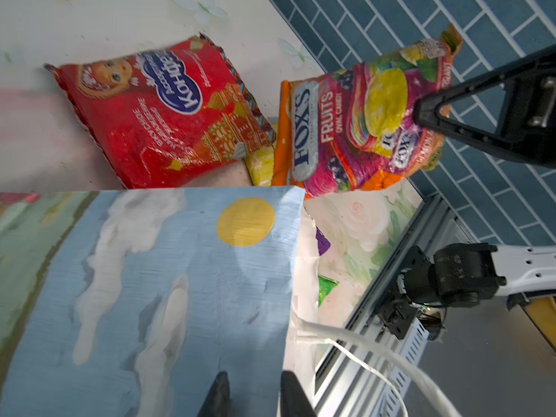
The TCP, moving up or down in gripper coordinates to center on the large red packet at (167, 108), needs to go 3 in up.
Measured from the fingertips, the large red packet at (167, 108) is 13 in away.
